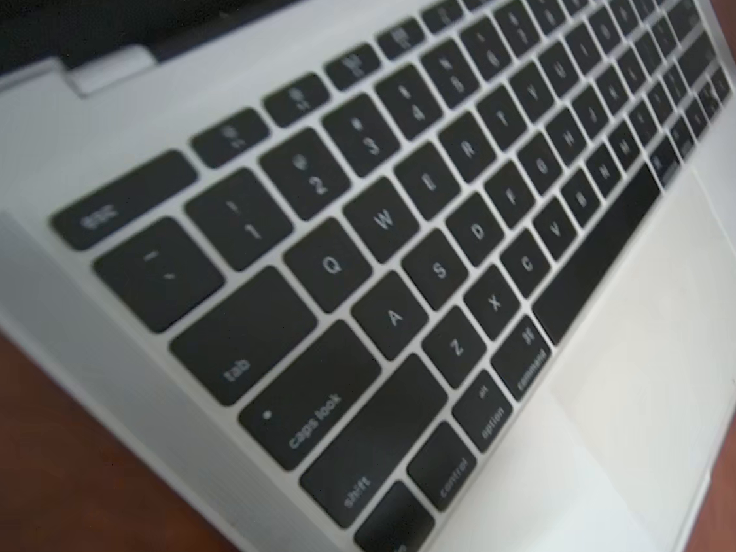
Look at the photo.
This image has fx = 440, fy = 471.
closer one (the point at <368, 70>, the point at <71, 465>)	the point at <71, 465>
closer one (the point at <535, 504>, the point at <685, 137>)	the point at <535, 504>
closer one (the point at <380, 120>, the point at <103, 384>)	the point at <103, 384>
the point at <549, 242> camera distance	14 centimetres
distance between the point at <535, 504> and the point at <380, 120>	12 centimetres
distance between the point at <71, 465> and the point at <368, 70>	11 centimetres
